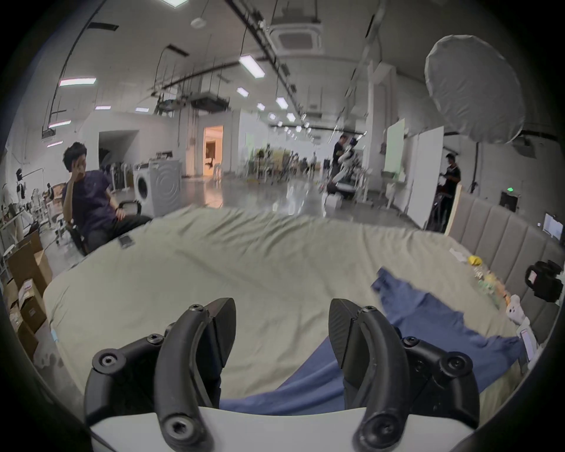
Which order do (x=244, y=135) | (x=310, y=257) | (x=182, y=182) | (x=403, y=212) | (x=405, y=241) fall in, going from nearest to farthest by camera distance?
(x=310, y=257) → (x=405, y=241) → (x=403, y=212) → (x=182, y=182) → (x=244, y=135)

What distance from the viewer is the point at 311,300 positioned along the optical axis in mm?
398

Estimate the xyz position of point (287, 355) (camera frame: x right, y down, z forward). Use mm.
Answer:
(8, 244, 257)

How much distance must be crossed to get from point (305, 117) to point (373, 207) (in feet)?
18.063

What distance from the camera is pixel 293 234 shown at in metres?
0.762

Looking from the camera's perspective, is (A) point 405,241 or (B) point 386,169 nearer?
(A) point 405,241

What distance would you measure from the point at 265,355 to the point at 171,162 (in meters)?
2.699

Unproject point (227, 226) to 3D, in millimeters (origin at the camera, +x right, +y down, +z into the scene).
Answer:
(-272, -1, 802)

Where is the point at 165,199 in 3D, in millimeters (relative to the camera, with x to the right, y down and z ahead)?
(-1751, -409, 2099)

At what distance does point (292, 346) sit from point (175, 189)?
2718mm

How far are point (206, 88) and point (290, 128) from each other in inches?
162.37

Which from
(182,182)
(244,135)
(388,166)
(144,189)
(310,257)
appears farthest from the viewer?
(244,135)

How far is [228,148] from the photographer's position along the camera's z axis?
6.458m

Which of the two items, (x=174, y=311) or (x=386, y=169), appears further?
(x=386, y=169)

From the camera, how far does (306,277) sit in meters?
0.487

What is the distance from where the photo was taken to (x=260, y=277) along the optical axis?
1.551 ft

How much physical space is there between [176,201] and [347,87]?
745.9 cm

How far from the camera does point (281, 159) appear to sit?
236.42 inches

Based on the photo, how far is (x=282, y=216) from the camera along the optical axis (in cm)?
99.0

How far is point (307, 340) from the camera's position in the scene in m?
0.292

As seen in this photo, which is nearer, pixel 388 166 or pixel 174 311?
pixel 174 311

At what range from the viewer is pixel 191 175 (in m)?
6.542

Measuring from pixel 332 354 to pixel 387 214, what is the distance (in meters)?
3.614
